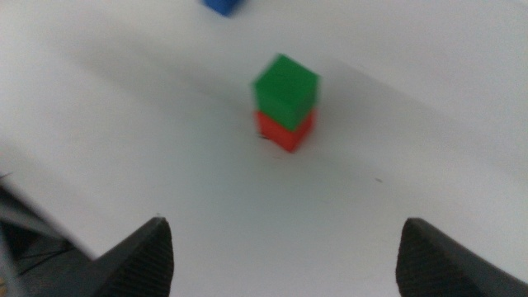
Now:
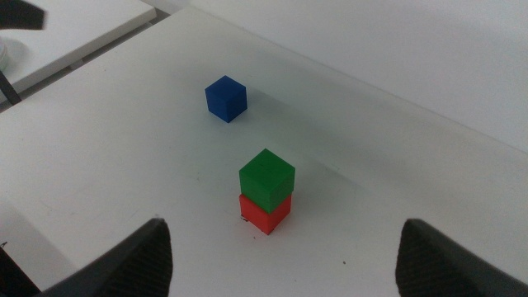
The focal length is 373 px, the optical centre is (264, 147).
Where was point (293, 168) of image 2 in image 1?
[318, 77]
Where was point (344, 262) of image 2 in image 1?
[379, 180]
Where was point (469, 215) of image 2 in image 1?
[523, 115]
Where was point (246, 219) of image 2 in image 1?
[266, 138]
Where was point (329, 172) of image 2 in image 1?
[358, 75]
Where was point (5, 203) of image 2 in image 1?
out of view
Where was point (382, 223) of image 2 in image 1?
[422, 131]
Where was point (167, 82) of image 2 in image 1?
out of view
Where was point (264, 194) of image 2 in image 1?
[285, 111]
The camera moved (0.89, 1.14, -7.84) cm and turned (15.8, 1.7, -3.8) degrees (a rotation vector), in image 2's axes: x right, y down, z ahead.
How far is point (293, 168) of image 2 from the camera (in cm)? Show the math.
Same point in image 1: (318, 77)
Lens distortion: small
Without the rotation = (318, 77) rotated by (-15.8, -1.7, 3.8) degrees = (307, 184)
Disparity in y = 184 - 168 = 16 px
Pixels from centre = 184 - 147 = 37 px
Depth = (focal length * move down - pixels from centre * move ahead) / disparity = (373 * 1.14 - 37 * (-7.84)) / 16 = (425.22 - (-290.08)) / 16 = 715.3 / 16 = 44.7 cm
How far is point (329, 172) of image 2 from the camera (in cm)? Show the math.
Same point in image 1: (358, 75)
Lens distortion: small
Without the rotation = (358, 75) rotated by (-15.8, -1.7, 3.8) degrees = (346, 185)
Disparity in x = 346 - 329 = 17 px
Pixels from centre = 346 - 264 = 82 px
Depth = (focal length * move right - pixels from centre * move ahead) / disparity = (373 * 0.89 - 82 * (-7.84)) / 17 = (331.97 - (-642.88)) / 17 = 974.85 / 17 = 57.3 cm
